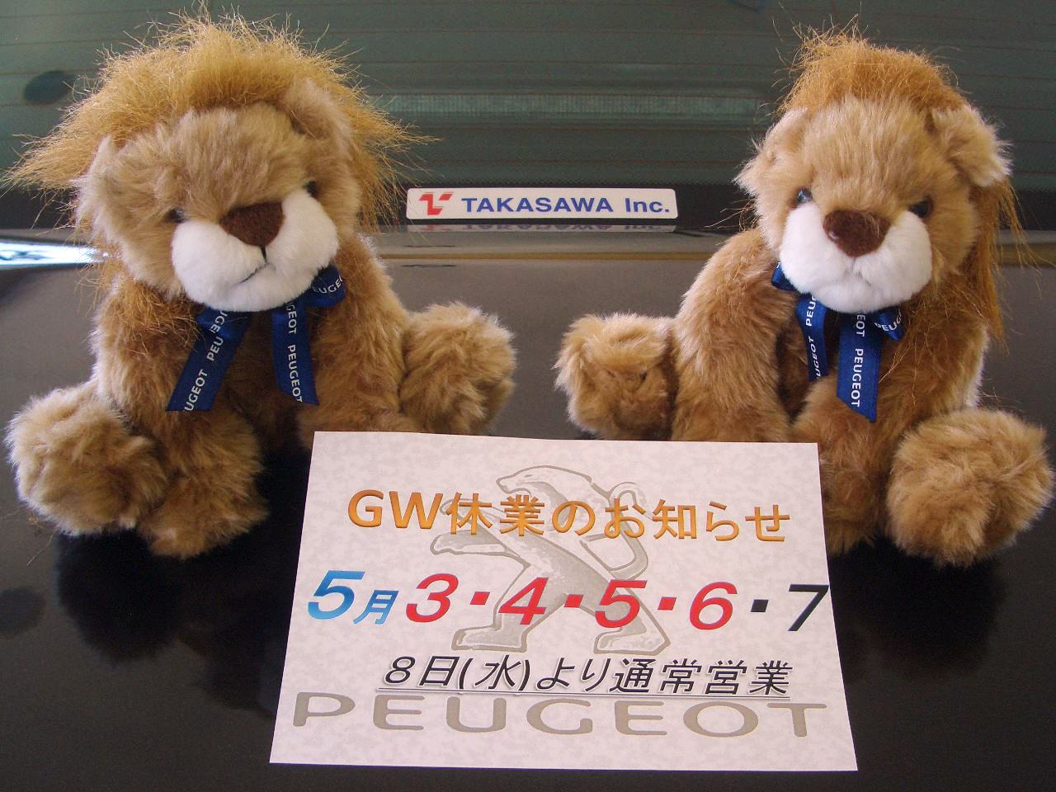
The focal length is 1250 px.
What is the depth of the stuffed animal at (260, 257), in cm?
46.1
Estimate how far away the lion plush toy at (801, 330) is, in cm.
46.1
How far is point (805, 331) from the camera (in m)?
0.388
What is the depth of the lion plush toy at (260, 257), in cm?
46.1
